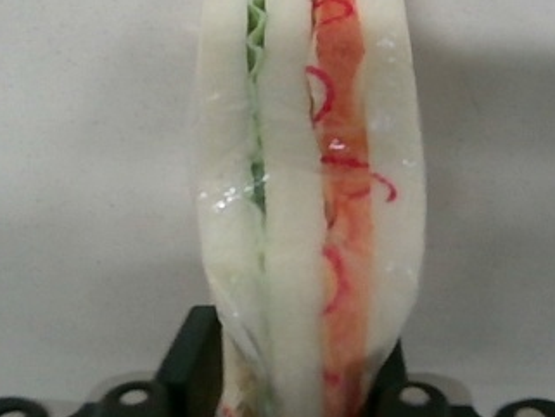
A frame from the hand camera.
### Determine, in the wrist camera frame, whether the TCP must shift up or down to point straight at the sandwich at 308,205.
up

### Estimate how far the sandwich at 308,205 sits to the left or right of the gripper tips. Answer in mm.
right: 5 mm

